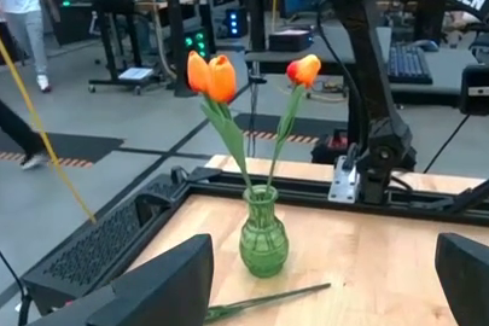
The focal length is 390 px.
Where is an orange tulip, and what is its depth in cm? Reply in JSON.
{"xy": [302, 71], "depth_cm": 45.9}
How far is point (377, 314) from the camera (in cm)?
52.7
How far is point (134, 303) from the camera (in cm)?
6.7
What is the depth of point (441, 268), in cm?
10.4
